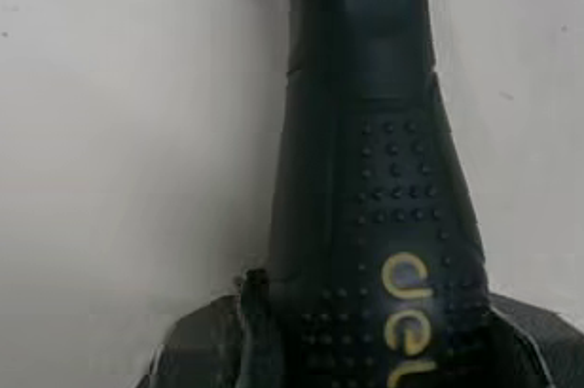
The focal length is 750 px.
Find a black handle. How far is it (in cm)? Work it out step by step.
Position in the image: (376, 256)
Opposite edges: (276, 189), (459, 167)
Size in pixels = √((459 - 276)² + (189 - 167)²) = 184 px
Physical size ≈ 2.1 cm
Distance from the camera = focal length · physical size / size in pixels = 750 · 2.1 / 184 = 8.6 cm
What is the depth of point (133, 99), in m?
0.102
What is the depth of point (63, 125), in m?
0.103
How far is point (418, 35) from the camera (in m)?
0.090
